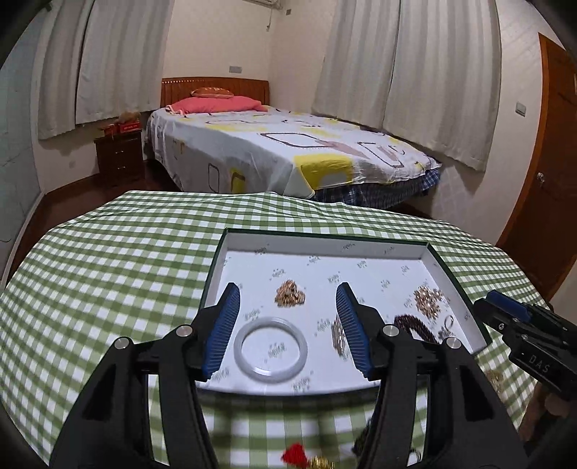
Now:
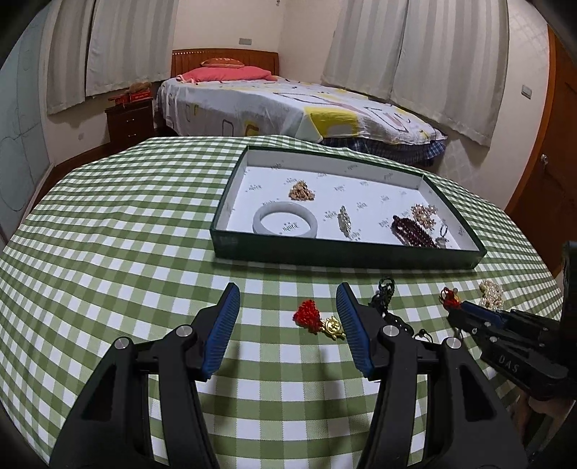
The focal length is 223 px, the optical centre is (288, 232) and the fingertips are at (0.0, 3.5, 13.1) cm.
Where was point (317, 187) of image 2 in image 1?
[307, 281]
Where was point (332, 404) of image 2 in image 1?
out of view
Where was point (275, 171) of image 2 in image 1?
[260, 257]
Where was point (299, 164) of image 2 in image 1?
[287, 247]
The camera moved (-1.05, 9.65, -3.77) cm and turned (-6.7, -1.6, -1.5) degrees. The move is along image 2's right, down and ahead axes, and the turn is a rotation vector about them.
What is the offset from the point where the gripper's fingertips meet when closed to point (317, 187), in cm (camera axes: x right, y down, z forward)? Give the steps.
In image 1: (307, 281)
Lens distortion: small
Corrected for the turn = (307, 281) rotated by (6.7, 1.6, 1.5) degrees = (312, 255)
Shift in y = 255 − 187 = 68 px
Pixels from centre = 255 − 232 = 23 px
Depth = (focal length × move down − pixels from centre × move ahead) ÷ shift = (223 × 9.65 − 23 × (-3.77)) ÷ 68 = (2151.95 − (-86.71)) ÷ 68 = 2238.66 ÷ 68 = 32.9 cm
Right of the camera ≈ 4.3 cm
Down from the camera ≈ -6.9 cm
Offset = (right, down, depth) − fingertips = (4.3, -6.9, 32.9) − (0.0, 3.5, 13.1) = (4.3, -10.4, 19.8) cm
Is that point where the fingertips would close? no
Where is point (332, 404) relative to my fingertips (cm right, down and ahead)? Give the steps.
In image 1: out of view, so can't triangulate
Depth ≈ 11.3 cm
Right of the camera ≈ 2.9 cm
Down from the camera ≈ 11.3 cm
Offset = (right, down, depth) − fingertips = (2.9, 11.3, 11.3) − (0.0, 3.5, 13.1) = (2.9, 7.8, -1.8) cm
Is that point where the fingertips would close? no
